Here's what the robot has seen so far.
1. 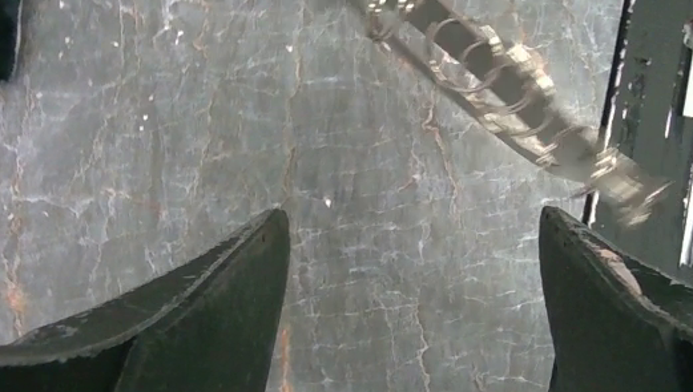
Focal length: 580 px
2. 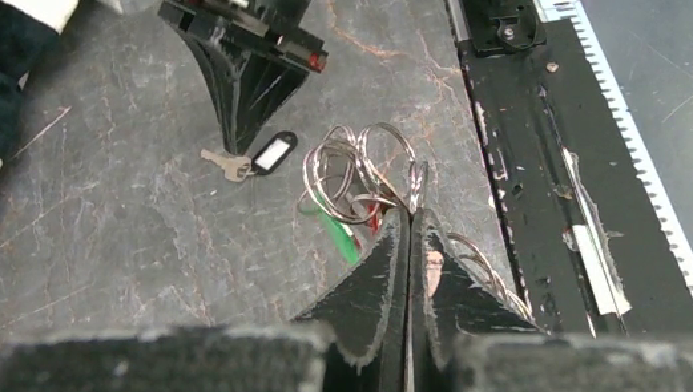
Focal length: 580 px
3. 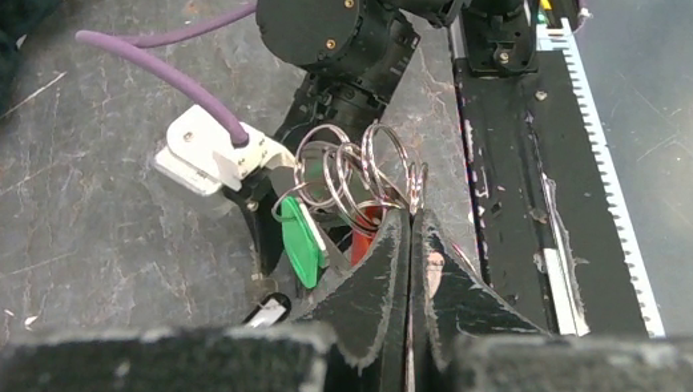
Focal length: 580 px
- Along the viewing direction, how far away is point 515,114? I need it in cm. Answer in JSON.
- {"result_cm": 51.8}
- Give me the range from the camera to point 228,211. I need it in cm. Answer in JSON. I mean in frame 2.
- {"result_cm": 47.8}
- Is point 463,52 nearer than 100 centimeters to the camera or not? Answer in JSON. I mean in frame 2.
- {"result": true}
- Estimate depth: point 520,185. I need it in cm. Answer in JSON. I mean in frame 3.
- {"result_cm": 48.1}
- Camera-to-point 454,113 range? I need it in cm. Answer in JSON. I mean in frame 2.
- {"result_cm": 49.2}
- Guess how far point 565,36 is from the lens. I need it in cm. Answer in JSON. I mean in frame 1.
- {"result_cm": 36.4}
